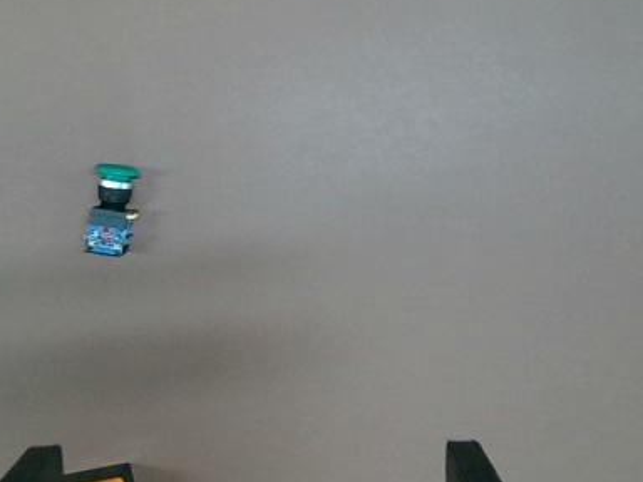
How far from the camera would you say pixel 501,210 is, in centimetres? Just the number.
60.3
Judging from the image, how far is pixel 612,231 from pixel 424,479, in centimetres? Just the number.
29.3
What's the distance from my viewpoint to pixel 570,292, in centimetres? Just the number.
61.5
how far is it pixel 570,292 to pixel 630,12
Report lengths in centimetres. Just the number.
26.2
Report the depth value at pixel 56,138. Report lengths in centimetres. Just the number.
57.5
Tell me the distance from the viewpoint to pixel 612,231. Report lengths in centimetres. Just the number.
61.1
